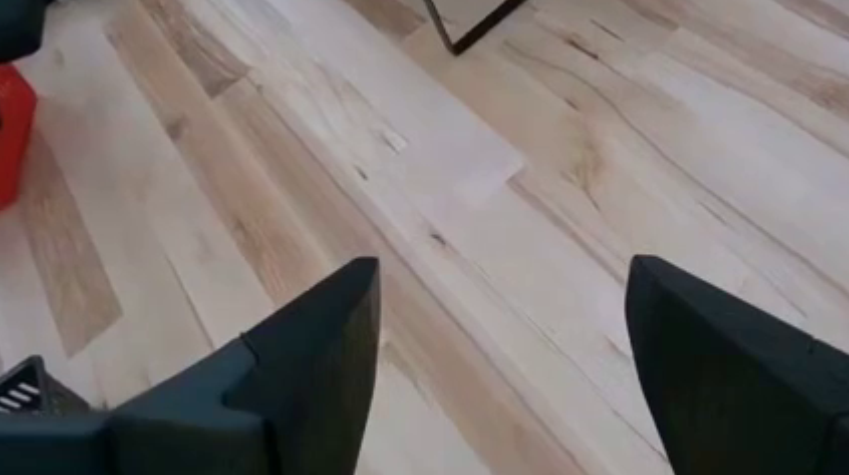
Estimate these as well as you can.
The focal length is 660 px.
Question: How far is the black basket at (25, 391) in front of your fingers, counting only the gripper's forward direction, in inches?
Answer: It's 8.3 inches.

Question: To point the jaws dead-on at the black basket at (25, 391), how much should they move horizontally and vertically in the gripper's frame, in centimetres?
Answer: Aligning the claw with the black basket at (25, 391) in the gripper's frame takes 25.4 centimetres left and 19.4 centimetres down.

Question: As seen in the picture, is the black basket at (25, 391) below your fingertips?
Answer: Yes.

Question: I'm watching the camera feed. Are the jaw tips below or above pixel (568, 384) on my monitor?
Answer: The jaw tips appear above pixel (568, 384) in the picture.

